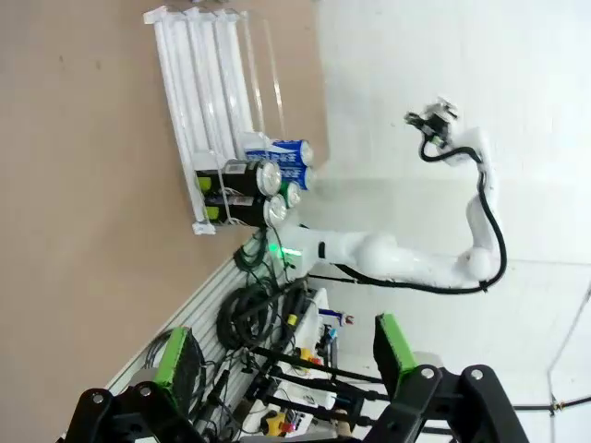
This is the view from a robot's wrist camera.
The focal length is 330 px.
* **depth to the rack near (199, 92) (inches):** 20.8
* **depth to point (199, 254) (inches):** 23.0
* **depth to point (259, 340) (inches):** 40.1
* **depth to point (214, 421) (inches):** 33.5
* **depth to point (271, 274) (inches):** 44.6
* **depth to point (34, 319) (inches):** 11.9
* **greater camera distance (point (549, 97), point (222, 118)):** point (549, 97)
